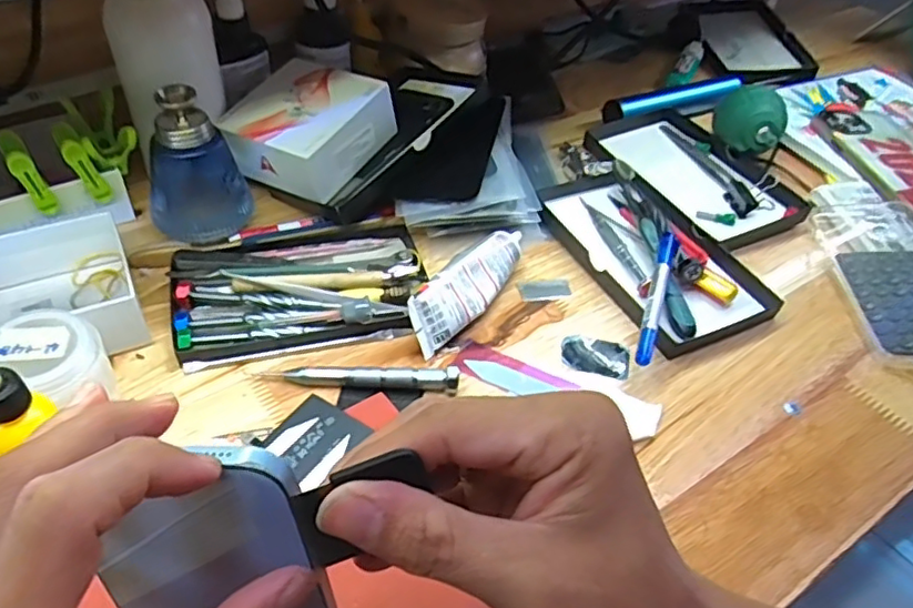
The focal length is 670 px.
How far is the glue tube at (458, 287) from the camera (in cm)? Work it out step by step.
Opposite edges: (414, 334), (522, 235)
Actual size: about 10.1 cm
Apparent size = sqrt((522 - 414)^2 + (334 - 235)^2) = 147 px
Distance = focal length * actual size / apparent size = 670 * 10.1 / 147 = 46.0 cm
